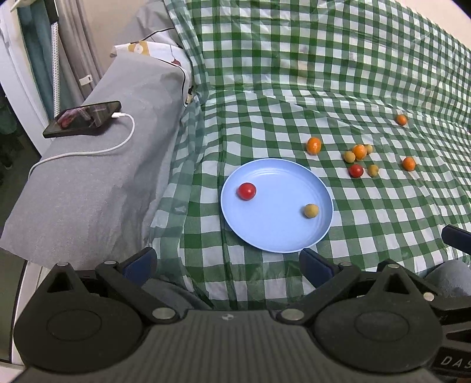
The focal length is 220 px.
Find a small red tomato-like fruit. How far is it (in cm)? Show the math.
Position in the image: (247, 190)
Opposite edges: (240, 197), (253, 184)
Span in the image = sqrt((253 - 240)^2 + (197 - 184)^2) = 18 px
Actual span: about 3.2 cm
Depth = focal length * actual span / span in the image = 220 * 3.2 / 18 = 39.1 cm
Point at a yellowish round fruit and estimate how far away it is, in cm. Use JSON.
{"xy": [311, 210], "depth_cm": 35.2}
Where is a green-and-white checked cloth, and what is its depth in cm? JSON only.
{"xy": [287, 72], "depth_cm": 60.6}
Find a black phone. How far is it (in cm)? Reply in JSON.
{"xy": [85, 118], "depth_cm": 28.2}
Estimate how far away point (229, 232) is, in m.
0.349
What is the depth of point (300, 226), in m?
0.353
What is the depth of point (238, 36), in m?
0.526
